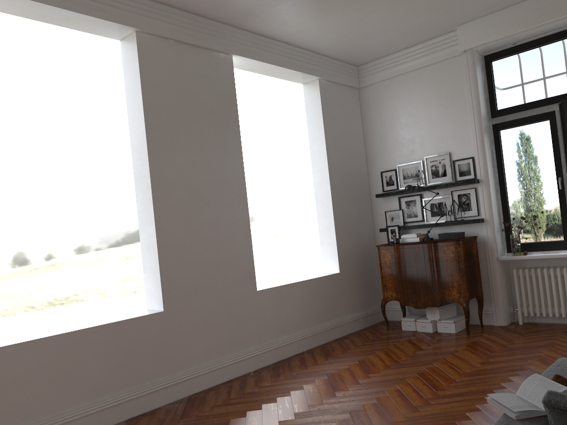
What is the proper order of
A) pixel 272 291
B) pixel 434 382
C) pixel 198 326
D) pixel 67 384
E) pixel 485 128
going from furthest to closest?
1. pixel 485 128
2. pixel 272 291
3. pixel 198 326
4. pixel 434 382
5. pixel 67 384

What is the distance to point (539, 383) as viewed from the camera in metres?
2.14

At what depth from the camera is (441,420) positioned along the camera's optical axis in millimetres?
3635

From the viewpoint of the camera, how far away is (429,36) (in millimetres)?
6749

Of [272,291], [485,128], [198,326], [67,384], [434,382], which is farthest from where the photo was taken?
[485,128]

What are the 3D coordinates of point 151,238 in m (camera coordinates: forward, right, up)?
(4.85, -1.30, -0.15)

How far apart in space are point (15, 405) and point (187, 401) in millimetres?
1513

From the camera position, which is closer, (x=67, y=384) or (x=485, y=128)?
(x=67, y=384)

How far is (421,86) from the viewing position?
703 cm

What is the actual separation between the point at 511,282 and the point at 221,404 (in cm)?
437

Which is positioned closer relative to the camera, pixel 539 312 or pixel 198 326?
pixel 198 326

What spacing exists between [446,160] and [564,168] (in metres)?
1.44

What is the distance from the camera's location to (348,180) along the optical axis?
24.0 ft

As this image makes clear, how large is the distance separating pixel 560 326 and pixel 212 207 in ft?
14.8

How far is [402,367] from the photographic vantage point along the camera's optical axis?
200 inches

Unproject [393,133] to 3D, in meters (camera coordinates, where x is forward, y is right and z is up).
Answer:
(7.36, 1.66, 1.34)

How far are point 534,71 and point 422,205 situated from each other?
7.28 feet

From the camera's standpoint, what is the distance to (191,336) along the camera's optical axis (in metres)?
4.99

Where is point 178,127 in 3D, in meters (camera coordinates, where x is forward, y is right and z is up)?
(5.11, -1.09, 1.00)

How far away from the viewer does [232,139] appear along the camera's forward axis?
18.6ft

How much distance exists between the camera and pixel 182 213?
16.6ft

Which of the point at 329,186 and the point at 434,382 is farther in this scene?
the point at 329,186

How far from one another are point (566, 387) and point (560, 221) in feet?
15.8
